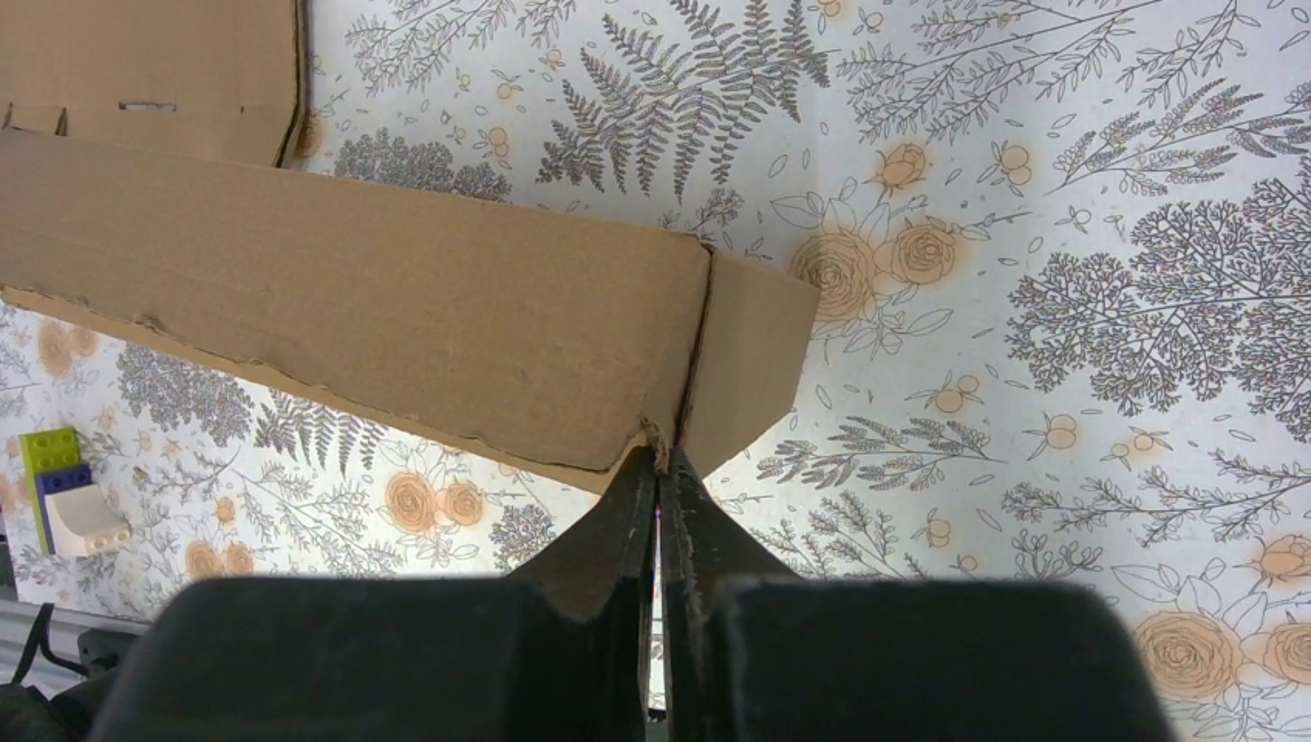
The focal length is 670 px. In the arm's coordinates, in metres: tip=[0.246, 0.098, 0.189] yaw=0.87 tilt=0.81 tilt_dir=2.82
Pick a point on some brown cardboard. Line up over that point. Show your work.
Brown cardboard: pixel (498, 325)
Spot straight below the gripper: (794, 374)
Error right in the image ≈ -0.036 m
Error up in the image ≈ 0.030 m
Image right, in the arm's axes = (cos(yaw), sin(yaw)) = (cos(0.87), sin(0.87)) = (0.645, 0.764)
Image up, in the arm's axes = (-sin(yaw), cos(yaw)) = (-0.764, 0.645)
Move = error right × image right + error up × image up = -0.036 × (0.645, 0.764) + 0.030 × (-0.764, 0.645) = (-0.046, -0.008) m
New position = tip + move = (0.246, 0.098) + (-0.046, -0.008) = (0.200, 0.090) m
Length of the move = √((-0.046)² + (-0.008)²) = 0.047 m
Already lined up (within 0.02 m)? 0.047 ≥ 0.02, so no
